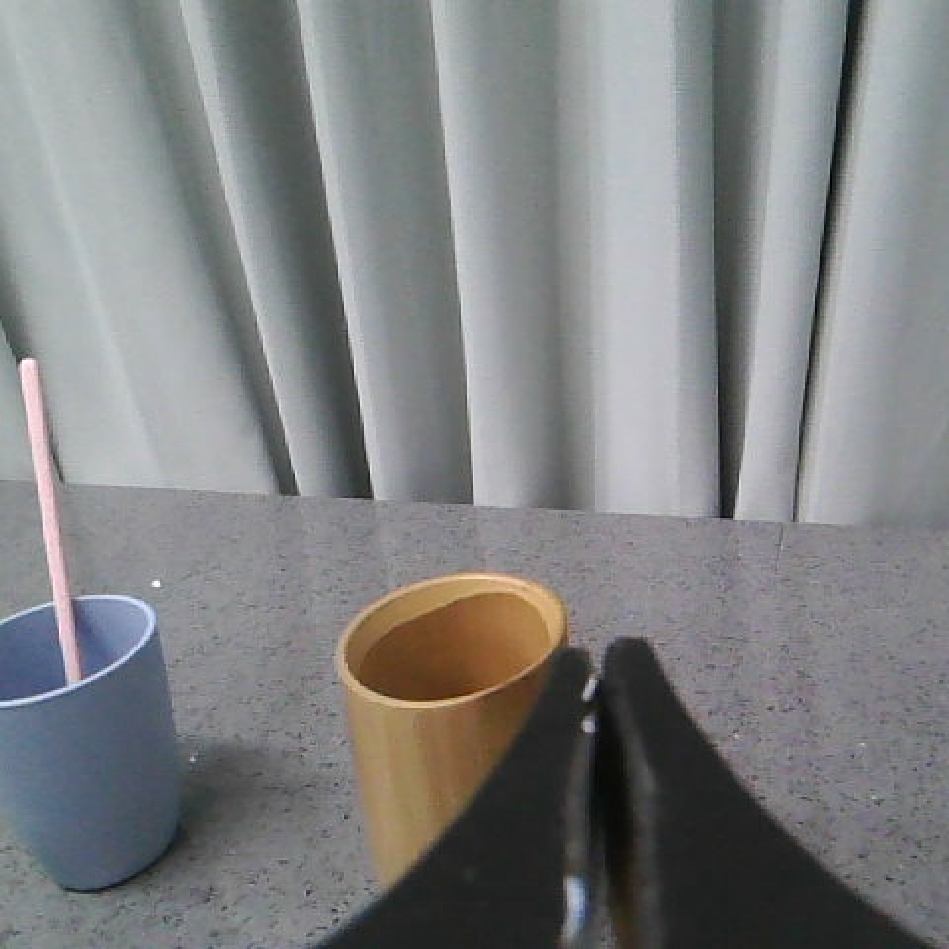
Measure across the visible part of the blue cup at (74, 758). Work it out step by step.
True size: about 11.9 cm
Opposite edges: (51, 606), (94, 889)
Size in the image = sqrt((94 - 51)^2 + (889 - 606)^2) = 286 px
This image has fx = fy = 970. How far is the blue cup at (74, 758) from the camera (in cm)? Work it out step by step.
Depth = focal length * true size / size in the image = 970 * 11.9 / 286 = 40.4 cm
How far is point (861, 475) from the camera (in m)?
0.666
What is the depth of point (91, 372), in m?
0.787
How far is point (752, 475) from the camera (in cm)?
68.4
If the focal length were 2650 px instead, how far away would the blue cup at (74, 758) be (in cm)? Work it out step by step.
Depth = focal length * true size / size in the image = 2650 * 11.9 / 286 = 110.3 cm
